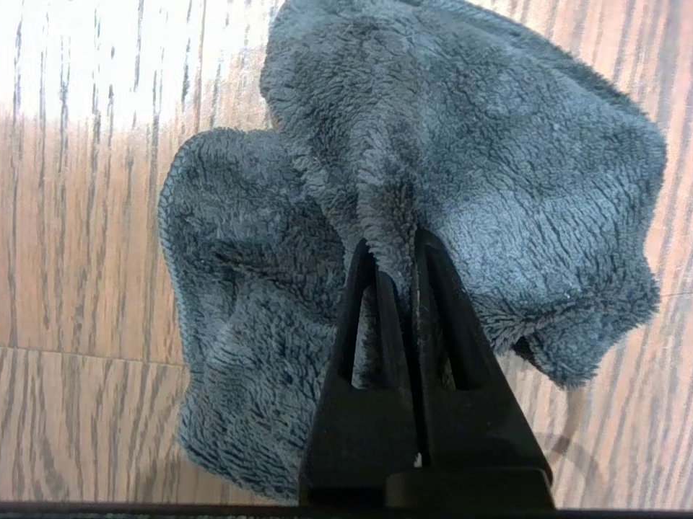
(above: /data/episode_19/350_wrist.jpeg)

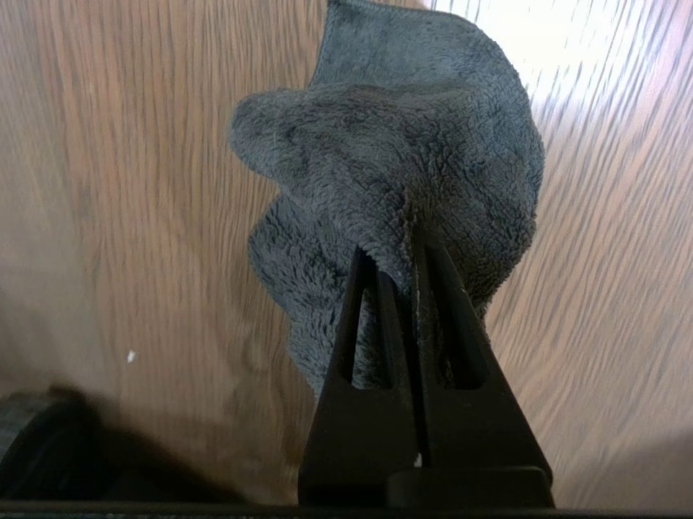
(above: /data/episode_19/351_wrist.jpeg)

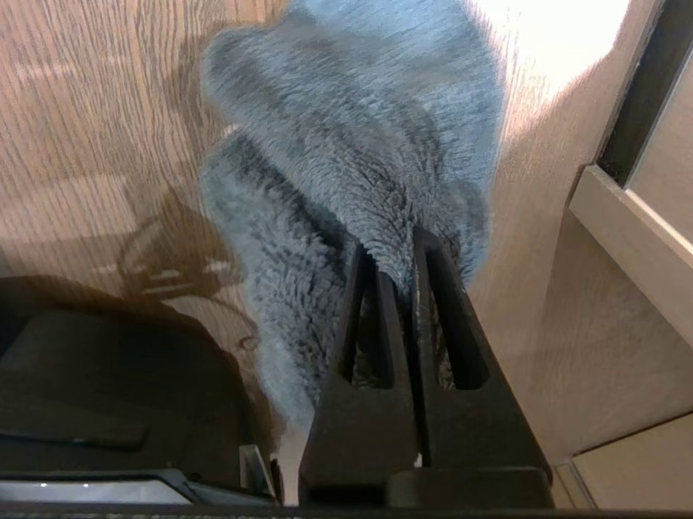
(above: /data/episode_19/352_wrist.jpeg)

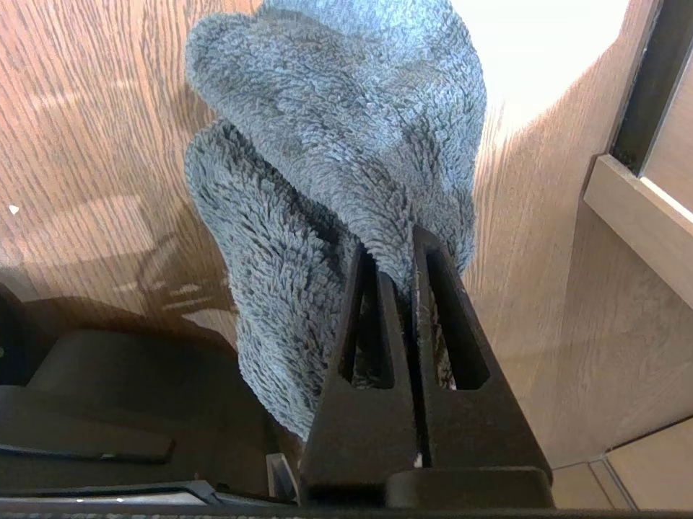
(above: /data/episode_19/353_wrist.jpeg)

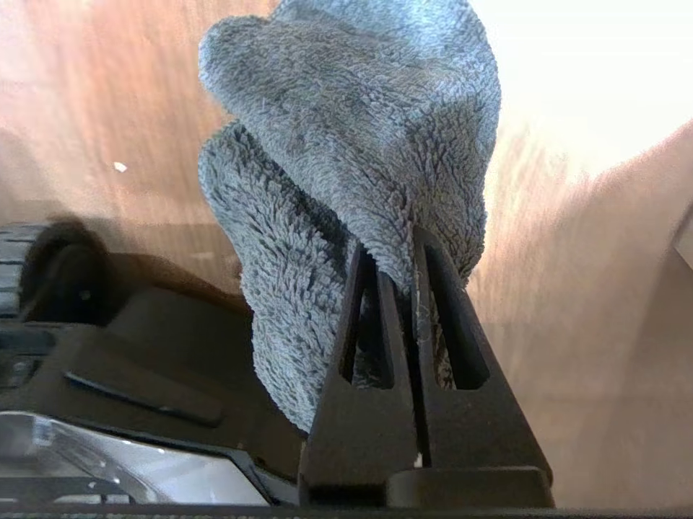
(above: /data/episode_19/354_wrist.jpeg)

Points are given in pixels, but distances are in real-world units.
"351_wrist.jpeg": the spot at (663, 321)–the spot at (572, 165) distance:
16 centimeters.
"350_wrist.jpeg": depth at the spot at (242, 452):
15 centimeters.
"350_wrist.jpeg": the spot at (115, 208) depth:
16 centimeters.
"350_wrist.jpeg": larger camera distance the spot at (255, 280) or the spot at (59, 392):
The spot at (59, 392).
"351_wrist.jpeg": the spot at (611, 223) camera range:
33 centimeters.
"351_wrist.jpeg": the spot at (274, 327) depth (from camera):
42 centimeters.
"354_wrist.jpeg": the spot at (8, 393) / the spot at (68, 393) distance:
4 centimeters.
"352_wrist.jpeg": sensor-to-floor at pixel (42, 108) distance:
38 centimeters.
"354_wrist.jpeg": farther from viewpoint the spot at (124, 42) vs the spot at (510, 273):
The spot at (510, 273).
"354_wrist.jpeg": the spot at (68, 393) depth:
32 centimeters.
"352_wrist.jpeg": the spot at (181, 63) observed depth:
37 centimeters.
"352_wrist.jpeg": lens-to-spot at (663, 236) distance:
41 centimeters.
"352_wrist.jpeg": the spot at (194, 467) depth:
39 centimeters.
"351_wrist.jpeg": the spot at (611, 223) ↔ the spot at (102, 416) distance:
53 centimeters.
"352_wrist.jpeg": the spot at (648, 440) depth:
101 centimeters.
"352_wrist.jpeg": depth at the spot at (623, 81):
46 centimeters.
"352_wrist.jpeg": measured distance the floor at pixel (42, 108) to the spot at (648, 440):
124 centimeters.
